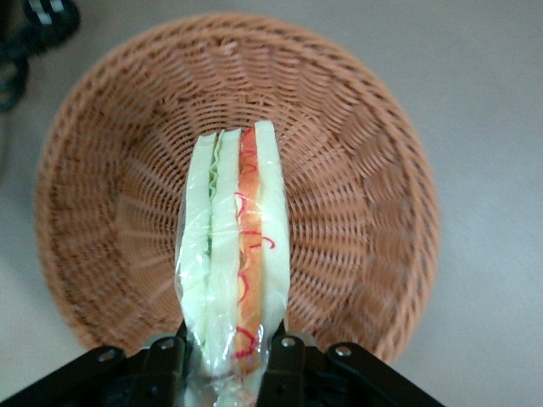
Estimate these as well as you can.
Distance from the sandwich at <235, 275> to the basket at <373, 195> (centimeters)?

15.2

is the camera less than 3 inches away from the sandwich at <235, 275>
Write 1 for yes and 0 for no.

0

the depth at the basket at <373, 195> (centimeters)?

24.3

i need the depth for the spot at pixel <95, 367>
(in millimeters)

101

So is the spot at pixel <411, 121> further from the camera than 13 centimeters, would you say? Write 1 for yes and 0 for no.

1

